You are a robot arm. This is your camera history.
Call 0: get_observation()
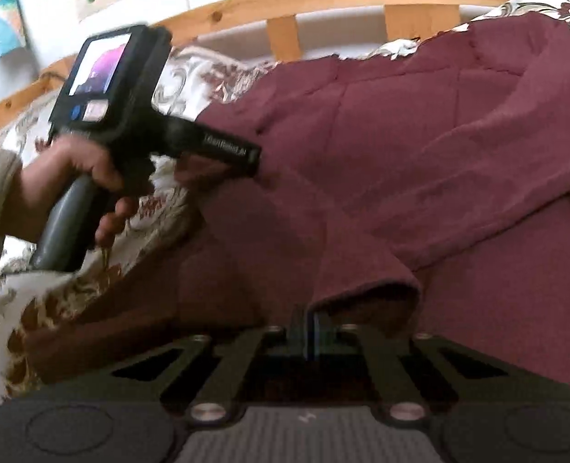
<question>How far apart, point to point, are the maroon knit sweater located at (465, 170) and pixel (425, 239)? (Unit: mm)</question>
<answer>Close to 73 millimeters.</answer>
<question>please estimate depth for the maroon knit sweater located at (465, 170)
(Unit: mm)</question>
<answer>227 millimeters.</answer>
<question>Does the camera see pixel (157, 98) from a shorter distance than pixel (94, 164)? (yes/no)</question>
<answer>no</answer>
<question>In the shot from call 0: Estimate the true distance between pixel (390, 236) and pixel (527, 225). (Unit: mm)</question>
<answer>It's about 94 millimeters.</answer>
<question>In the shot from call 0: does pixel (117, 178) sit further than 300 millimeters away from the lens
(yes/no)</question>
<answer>no</answer>
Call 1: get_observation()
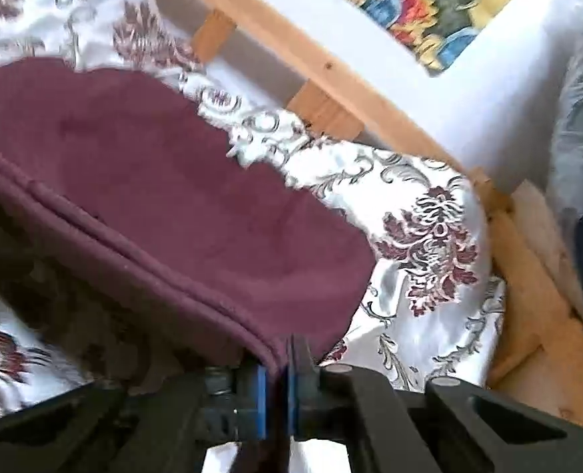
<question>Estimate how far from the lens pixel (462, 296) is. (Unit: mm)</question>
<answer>Its depth is about 602 millimeters.</answer>
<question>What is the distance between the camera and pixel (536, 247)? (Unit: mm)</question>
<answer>Roughly 663 millimeters from the viewpoint.</answer>
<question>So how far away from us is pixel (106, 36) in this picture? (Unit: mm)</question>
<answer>Roughly 642 millimeters from the viewpoint.</answer>
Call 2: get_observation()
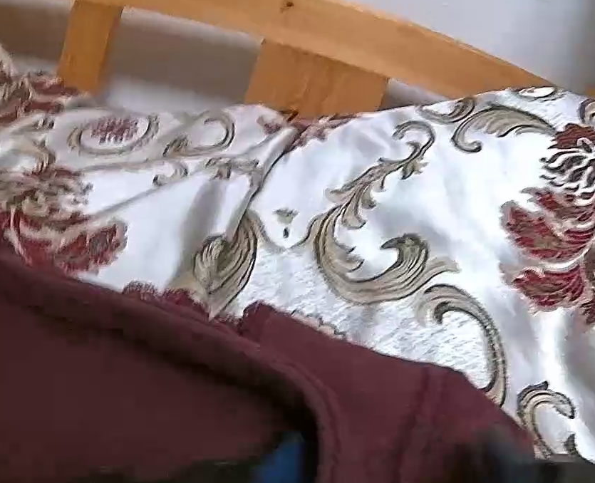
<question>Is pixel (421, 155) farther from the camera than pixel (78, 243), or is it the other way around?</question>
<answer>Looks like pixel (421, 155).</answer>
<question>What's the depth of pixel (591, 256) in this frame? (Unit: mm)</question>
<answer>Estimated at 259 millimeters.</answer>
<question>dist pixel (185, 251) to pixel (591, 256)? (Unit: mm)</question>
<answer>About 216 millimeters, straight-line.</answer>
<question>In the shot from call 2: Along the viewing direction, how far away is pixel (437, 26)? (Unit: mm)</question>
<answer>About 499 millimeters from the camera.</answer>
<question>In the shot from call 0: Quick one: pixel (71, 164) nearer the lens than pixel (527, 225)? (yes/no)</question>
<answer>no</answer>
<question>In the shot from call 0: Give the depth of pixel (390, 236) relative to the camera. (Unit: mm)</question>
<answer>Pixel (390, 236) sits about 218 millimeters away.</answer>
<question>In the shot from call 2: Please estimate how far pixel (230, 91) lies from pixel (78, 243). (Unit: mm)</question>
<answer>The distance is about 274 millimeters.</answer>
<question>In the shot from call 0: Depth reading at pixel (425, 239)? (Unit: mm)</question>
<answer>Its depth is about 204 millimeters.</answer>
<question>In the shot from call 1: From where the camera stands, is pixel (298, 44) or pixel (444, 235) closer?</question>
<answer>Pixel (444, 235) is the nearer one.</answer>
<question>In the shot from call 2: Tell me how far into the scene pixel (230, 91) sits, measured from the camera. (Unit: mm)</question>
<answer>The depth is 484 millimeters.</answer>
